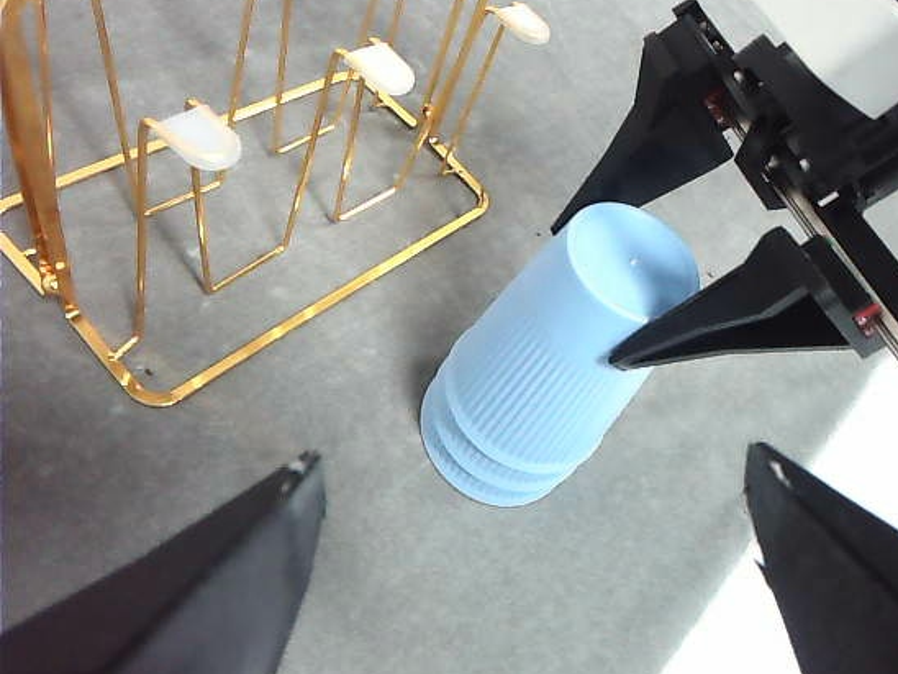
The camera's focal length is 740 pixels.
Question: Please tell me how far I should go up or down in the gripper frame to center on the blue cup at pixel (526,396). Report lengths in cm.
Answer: 7.4 centimetres down

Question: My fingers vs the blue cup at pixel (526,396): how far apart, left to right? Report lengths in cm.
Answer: 0.5 centimetres left

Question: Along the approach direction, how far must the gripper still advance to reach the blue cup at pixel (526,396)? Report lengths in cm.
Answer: 16.1 centimetres

